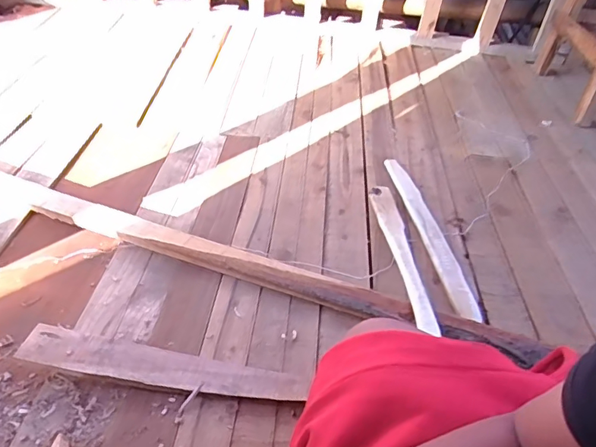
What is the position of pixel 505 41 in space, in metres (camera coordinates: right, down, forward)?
(0.759, -0.662, 1.697)

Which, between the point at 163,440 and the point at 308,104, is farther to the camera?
the point at 308,104

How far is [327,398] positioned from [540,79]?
1.487 metres

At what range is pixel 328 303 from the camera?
76.0 cm

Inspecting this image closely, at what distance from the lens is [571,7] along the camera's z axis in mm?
1438

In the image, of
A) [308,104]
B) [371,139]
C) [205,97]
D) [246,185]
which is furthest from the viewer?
[205,97]

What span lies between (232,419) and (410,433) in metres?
0.273

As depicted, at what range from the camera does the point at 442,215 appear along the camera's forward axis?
0.986 m

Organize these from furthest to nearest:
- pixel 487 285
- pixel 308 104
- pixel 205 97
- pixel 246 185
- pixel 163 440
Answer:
pixel 205 97 > pixel 308 104 > pixel 246 185 > pixel 487 285 > pixel 163 440

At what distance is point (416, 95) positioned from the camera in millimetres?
1397

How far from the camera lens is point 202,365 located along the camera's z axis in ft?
2.194

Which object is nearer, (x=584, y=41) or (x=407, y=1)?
(x=584, y=41)

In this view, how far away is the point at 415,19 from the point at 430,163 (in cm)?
103.7

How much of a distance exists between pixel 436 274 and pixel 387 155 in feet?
1.394

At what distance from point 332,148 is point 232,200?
314 millimetres

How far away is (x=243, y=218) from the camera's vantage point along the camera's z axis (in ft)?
3.115

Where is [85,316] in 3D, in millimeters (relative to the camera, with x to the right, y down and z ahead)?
(-334, 146, 753)

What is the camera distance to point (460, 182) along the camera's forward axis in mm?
1093

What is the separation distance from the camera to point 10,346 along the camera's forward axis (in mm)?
706

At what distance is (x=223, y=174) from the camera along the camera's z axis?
104.5 centimetres

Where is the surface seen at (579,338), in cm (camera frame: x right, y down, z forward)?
(45.3, 18.5, 74.6)

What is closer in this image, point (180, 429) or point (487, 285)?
point (180, 429)

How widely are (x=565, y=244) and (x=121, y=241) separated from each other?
875mm
